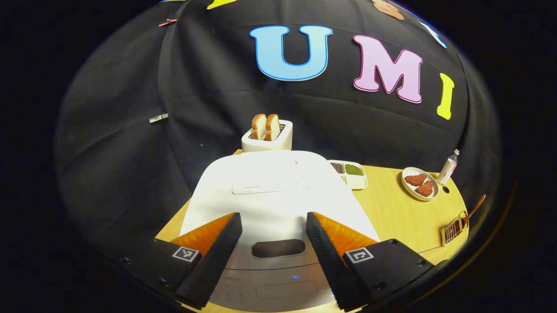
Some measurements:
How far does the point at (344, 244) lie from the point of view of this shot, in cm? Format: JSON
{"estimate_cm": 8.7}
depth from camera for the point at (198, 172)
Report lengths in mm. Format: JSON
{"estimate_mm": 792}
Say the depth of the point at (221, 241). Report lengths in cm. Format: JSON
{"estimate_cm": 9.4}
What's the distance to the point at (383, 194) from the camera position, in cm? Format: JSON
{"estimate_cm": 40.8}
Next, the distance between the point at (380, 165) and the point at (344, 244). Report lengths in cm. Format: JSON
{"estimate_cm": 69.5}
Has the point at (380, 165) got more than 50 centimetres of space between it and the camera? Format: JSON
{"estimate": true}
